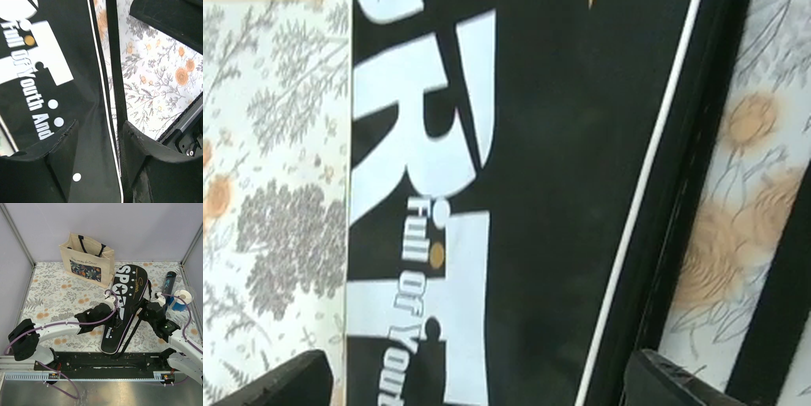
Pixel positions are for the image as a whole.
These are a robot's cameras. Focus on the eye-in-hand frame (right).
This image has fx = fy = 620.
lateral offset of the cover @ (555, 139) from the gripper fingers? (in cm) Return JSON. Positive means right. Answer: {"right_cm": 3.2}
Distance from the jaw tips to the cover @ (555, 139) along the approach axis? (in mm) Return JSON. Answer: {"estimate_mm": 123}
